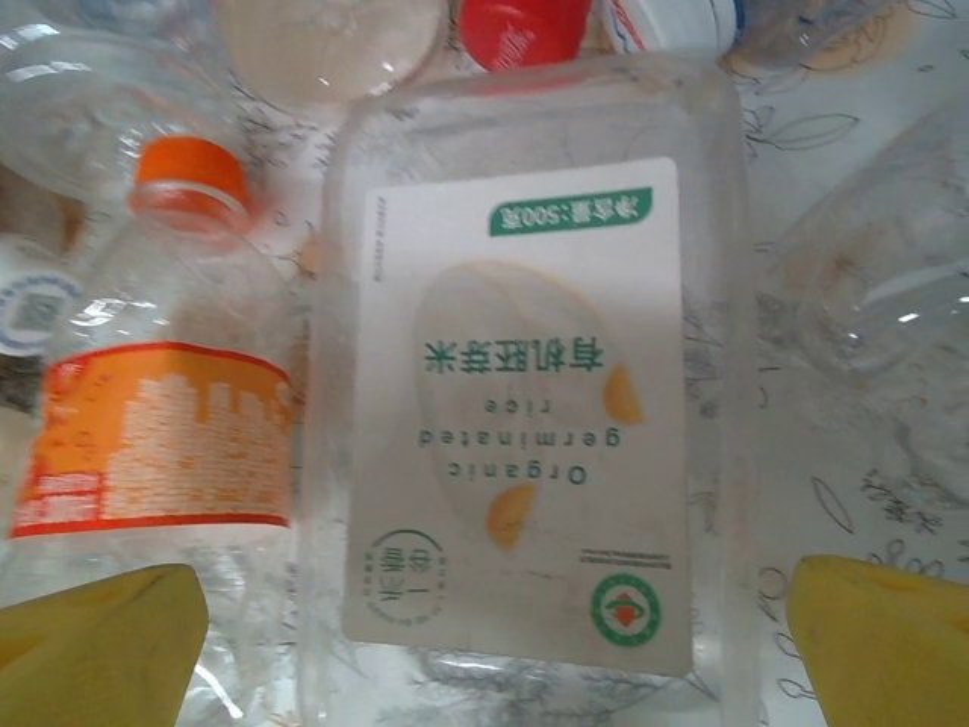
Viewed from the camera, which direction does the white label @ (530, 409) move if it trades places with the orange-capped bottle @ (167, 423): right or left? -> left
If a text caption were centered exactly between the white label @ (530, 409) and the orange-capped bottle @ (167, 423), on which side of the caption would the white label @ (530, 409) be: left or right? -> right
